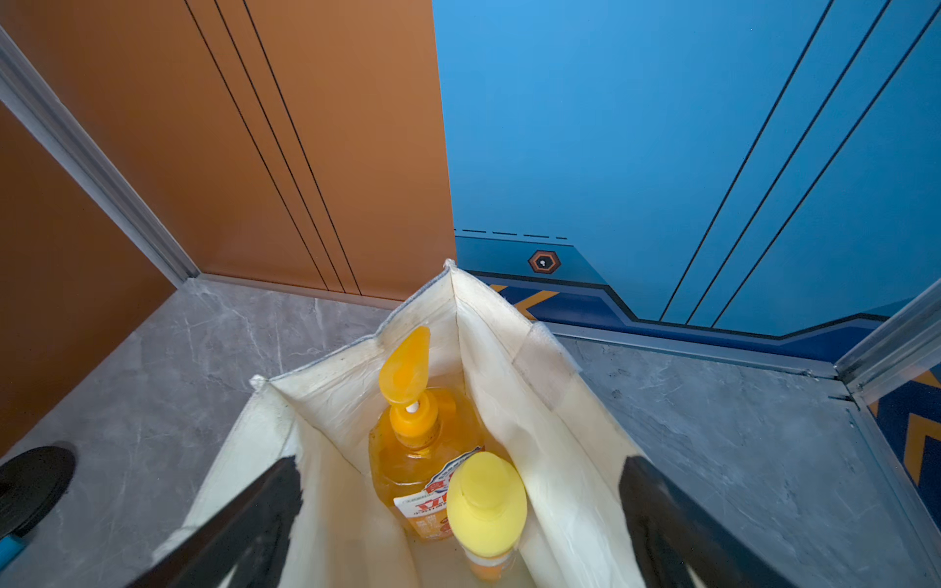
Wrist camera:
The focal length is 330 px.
The end effector points straight at the yellow cap at x=485, y=491 after shifting 0.5 inches right and 3.5 inches down.
The left/right gap between the gripper fingers and the yellow-capped orange plastic bottle at x=426, y=433 measures 1.0 inches left.
The forward distance from the fingertips along the gripper's pointing direction to the shopping bag at x=311, y=411 is 4.2 inches.
With the gripper as reference, the shopping bag at x=311, y=411 sits to the left.
